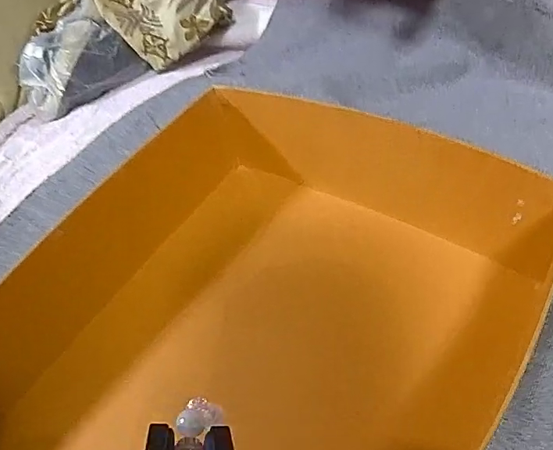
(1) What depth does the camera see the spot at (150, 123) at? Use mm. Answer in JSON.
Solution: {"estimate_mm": 374}
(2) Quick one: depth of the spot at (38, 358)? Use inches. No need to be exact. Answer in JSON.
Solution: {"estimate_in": 9}
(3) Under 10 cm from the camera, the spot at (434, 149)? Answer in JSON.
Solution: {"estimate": false}
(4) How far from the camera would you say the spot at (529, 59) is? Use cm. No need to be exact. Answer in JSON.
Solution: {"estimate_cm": 37}
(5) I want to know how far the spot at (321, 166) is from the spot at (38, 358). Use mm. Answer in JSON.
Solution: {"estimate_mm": 183}
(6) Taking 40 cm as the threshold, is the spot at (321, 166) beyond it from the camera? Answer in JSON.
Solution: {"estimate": false}
